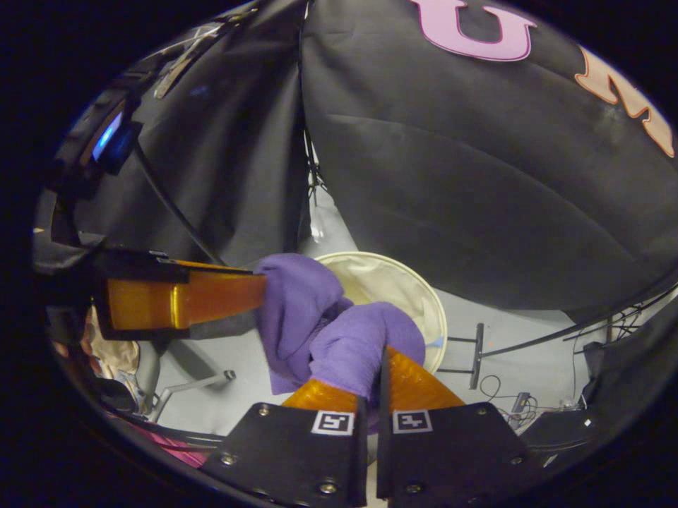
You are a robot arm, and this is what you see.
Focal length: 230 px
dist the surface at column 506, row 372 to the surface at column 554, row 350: 337 mm.
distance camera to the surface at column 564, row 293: 457 mm.
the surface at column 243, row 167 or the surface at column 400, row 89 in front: The surface at column 400, row 89.
